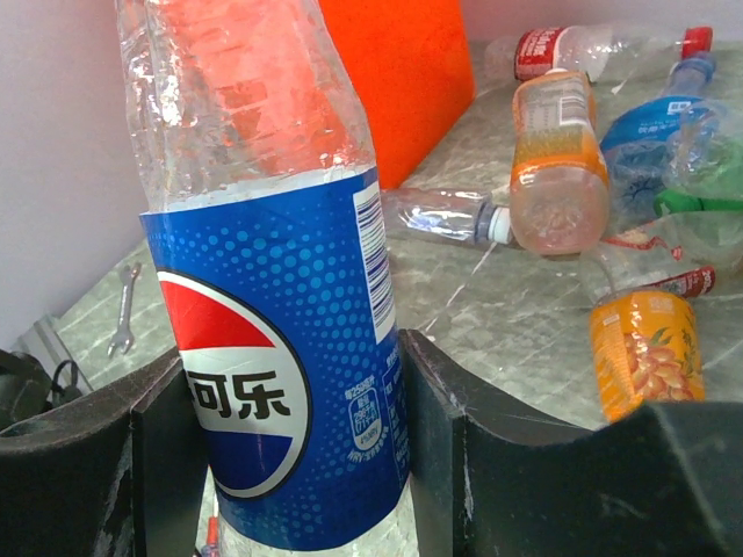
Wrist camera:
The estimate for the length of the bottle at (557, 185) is 6.2 inches.
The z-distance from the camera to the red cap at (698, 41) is 19.0 inches.
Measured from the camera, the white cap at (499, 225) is 17.6 inches away.
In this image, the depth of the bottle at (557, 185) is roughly 14.7 inches.
